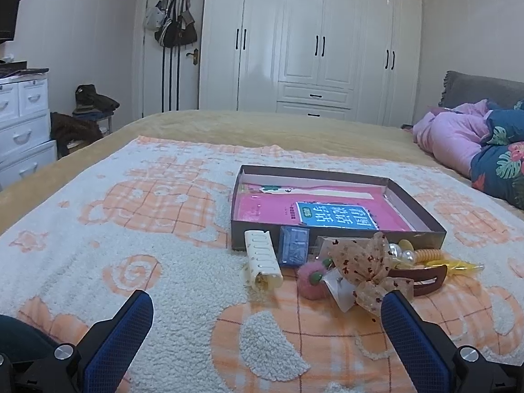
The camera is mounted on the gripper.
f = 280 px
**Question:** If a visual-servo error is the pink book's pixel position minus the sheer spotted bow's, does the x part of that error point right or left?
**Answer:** left

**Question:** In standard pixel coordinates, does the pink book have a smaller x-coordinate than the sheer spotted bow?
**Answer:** yes

